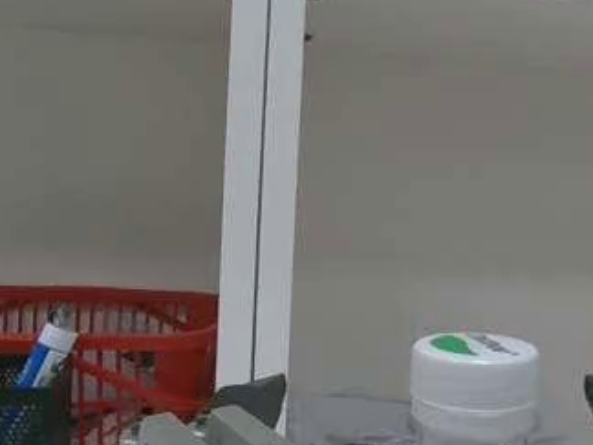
I'd like to know how much farther the spot at (83, 301) is than the spot at (118, 11) from where the camera is.
Answer: Roughly 87 mm farther from the camera.
I'd like to know how much farther the spot at (562, 108) is than the spot at (176, 361) from where the camera is.
Answer: Roughly 169 mm farther from the camera.
I'd like to know how much farther the spot at (156, 123) is than the spot at (584, 48) from where the camera is.
Answer: Roughly 104 mm farther from the camera.
From where this photo was taken, how far away is the spot at (366, 354)?
Answer: It's about 639 mm away.
Let me check the distance from the spot at (584, 48) to the spot at (156, 123).
Answer: Best guess: 348 mm.
